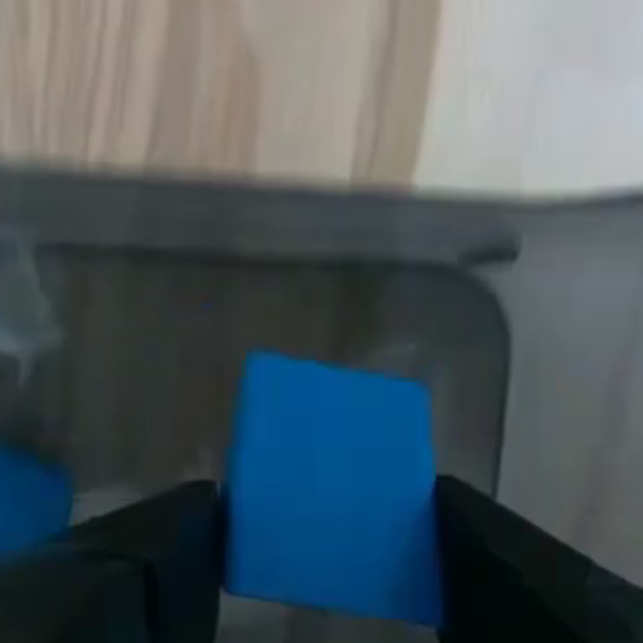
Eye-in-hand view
grip width for the small blue block at (329,464): 2.8 centimetres
estimated depth of the small blue block at (329,464): 9.8 centimetres
